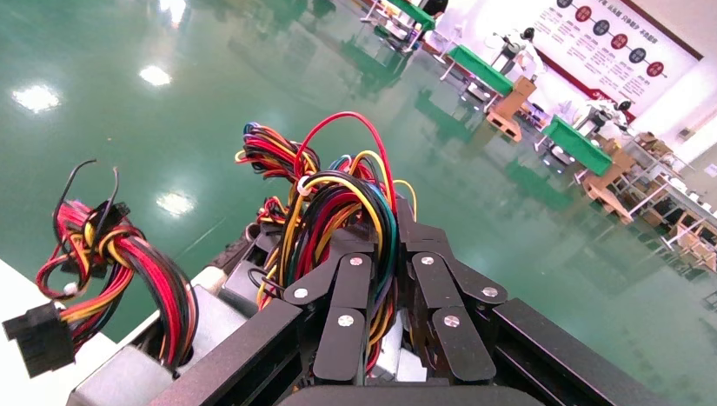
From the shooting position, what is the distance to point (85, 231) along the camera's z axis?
0.214 m

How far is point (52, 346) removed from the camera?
0.195 meters

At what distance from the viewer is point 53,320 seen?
18.9cm

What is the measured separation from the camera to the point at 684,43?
17.460 ft

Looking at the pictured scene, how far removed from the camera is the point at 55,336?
0.194m
